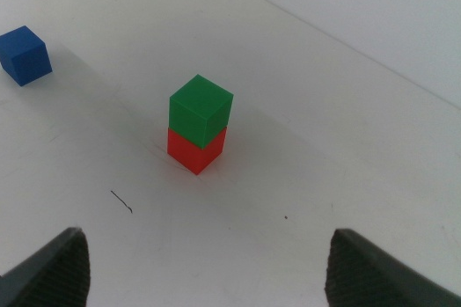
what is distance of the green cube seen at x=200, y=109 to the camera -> 16.1 inches
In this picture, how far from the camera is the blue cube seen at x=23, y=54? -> 20.5 inches
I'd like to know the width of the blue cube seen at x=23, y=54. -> 2.6 inches
